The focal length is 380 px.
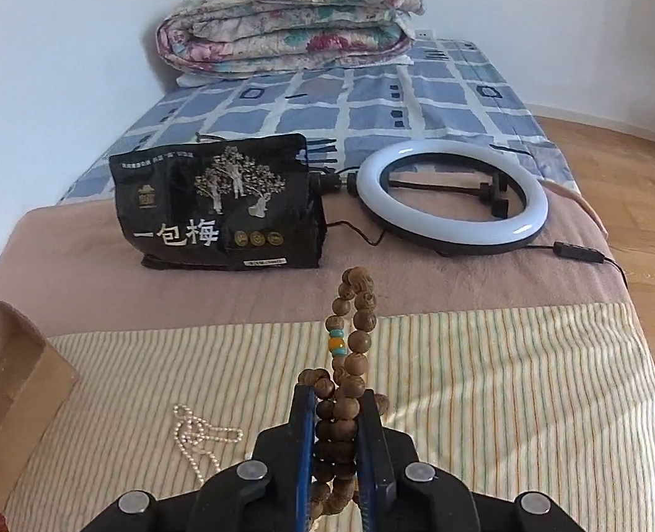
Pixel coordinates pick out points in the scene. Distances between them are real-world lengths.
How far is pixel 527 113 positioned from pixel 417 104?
0.824 ft

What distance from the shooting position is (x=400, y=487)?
0.069 metres

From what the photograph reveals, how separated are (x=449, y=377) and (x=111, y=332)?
1.184 feet

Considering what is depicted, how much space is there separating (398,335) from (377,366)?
3.9cm

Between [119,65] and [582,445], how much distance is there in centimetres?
120.6

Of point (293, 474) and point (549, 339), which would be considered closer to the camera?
point (293, 474)

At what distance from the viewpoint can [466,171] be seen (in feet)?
1.723

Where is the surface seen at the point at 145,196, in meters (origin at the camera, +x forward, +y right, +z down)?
(0.392, -0.204, -0.081)

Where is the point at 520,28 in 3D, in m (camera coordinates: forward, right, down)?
(1.148, 0.747, -0.952)

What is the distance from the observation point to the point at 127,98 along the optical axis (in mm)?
889

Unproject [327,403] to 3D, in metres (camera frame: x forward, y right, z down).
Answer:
(0.109, 0.000, 0.041)

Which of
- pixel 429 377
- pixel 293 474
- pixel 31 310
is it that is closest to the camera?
pixel 293 474

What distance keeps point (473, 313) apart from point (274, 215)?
0.711 feet

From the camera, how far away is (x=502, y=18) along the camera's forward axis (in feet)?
3.739

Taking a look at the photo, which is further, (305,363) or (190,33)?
(190,33)

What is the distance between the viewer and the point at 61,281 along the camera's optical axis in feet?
1.503

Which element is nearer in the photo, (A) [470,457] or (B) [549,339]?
(A) [470,457]

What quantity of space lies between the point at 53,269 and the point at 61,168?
355 millimetres

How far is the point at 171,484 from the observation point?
0.261 m

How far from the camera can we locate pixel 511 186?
47.5cm

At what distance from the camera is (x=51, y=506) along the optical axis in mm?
239

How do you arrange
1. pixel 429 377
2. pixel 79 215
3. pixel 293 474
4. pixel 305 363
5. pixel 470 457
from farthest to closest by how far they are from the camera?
pixel 79 215 > pixel 305 363 > pixel 429 377 > pixel 470 457 > pixel 293 474

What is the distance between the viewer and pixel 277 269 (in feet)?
1.397
